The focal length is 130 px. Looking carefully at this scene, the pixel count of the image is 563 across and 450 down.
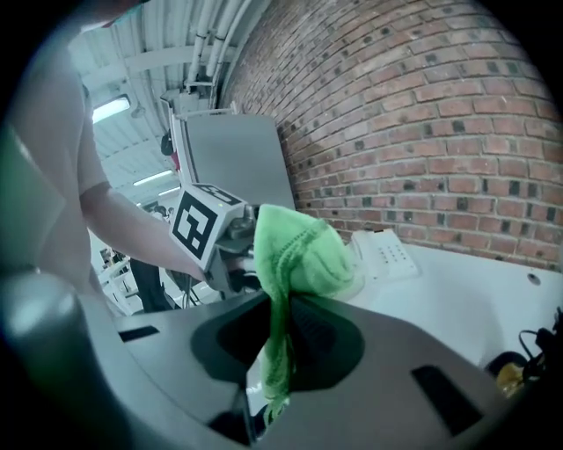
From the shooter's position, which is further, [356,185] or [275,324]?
[356,185]

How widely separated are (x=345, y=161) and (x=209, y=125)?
0.664m

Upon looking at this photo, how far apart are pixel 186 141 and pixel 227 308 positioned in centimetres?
71.0

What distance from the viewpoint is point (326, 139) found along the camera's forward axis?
1.807ft

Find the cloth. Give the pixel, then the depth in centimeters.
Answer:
(299, 250), 10.6 centimeters

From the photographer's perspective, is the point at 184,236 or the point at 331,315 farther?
the point at 184,236

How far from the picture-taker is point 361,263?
14.23 inches

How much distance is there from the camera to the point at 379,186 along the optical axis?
447 millimetres

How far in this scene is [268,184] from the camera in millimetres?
719

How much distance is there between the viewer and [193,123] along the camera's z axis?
45.9 cm

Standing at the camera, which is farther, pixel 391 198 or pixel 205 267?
pixel 391 198

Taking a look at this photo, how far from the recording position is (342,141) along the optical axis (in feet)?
1.618

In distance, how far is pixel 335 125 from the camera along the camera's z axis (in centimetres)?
48.4

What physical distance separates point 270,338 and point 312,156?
753 millimetres

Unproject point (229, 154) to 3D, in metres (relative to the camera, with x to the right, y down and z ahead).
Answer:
(-0.268, -0.353, 0.581)

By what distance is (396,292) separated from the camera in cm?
25.9

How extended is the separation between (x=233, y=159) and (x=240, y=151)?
0.060 metres

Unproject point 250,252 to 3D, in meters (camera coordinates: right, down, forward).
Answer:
(-0.031, 0.026, 0.121)
